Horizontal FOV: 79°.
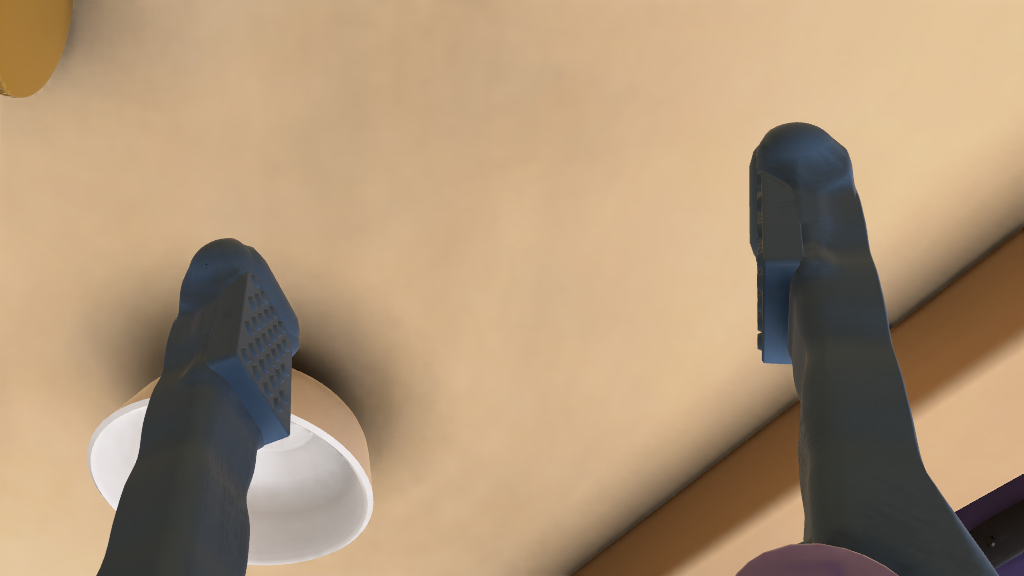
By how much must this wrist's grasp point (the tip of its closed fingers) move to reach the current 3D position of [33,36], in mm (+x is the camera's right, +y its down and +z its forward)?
(-126, -57, 32)

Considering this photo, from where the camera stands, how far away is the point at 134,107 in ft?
0.669

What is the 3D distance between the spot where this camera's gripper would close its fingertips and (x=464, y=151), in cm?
8.6

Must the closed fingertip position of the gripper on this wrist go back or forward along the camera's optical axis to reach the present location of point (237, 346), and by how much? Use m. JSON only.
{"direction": "back", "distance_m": 0.029}

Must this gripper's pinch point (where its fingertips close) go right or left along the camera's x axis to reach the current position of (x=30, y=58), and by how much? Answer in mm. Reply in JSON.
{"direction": "left", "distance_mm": 128}

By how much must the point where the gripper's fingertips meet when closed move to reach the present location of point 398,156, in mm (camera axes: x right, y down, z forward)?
(-37, -34, 78)

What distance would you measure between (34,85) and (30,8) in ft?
0.074

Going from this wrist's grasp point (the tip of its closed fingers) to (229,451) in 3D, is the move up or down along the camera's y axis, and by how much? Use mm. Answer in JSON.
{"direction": "down", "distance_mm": 37}

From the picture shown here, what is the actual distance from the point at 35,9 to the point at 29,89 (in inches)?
0.86

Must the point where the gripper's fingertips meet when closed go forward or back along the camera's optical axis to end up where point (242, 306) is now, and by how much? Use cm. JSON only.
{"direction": "back", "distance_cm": 1.9}

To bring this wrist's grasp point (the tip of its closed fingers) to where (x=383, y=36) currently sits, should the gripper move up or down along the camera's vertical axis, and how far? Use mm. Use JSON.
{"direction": "up", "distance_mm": 66}

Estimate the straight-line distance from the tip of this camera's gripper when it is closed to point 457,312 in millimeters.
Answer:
122

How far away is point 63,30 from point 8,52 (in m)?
0.031

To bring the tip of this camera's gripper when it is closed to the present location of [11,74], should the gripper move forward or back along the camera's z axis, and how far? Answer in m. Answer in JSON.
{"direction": "forward", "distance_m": 0.026}

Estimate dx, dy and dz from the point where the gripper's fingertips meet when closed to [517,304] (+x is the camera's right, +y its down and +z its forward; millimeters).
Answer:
(4, 17, 116)

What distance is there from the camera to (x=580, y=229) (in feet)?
0.756

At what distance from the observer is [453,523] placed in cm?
34.2

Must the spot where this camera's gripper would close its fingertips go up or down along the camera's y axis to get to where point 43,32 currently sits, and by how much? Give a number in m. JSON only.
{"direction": "up", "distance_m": 0.060}

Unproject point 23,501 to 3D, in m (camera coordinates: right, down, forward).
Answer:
(-0.258, 0.113, 0.331)

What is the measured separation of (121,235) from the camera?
0.233m
